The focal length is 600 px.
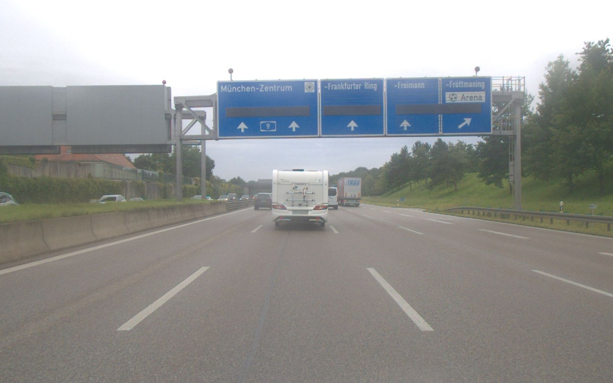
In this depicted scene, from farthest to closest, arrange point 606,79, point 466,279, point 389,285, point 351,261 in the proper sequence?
point 606,79 → point 351,261 → point 466,279 → point 389,285

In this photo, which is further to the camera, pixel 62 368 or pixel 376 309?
pixel 376 309

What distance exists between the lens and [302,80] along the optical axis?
41.2 metres

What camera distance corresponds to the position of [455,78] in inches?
1599

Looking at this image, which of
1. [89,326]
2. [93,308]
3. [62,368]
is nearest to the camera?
[62,368]

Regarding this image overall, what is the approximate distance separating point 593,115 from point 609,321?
45580 mm

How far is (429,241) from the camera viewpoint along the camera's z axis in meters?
20.2

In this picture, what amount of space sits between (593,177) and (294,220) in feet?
147

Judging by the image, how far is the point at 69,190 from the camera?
263 feet

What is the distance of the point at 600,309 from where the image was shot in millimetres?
8218

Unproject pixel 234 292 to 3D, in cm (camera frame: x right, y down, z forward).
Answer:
(-113, 150, 943)

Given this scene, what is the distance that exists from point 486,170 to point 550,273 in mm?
64029

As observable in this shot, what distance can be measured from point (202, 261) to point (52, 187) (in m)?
69.1

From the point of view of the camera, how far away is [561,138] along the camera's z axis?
5063cm

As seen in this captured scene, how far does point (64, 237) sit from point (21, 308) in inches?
357

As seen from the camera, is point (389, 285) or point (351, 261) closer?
point (389, 285)

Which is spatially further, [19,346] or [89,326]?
[89,326]

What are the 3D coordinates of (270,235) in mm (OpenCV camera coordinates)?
(-1365, 1590, 22903)

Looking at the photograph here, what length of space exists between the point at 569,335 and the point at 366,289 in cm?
365

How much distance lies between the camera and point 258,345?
6268 millimetres

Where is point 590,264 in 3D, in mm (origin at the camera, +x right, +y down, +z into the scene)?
(6414, 1584, 13518)

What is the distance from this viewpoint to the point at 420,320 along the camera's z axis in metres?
7.40

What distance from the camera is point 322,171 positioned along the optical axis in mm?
25154
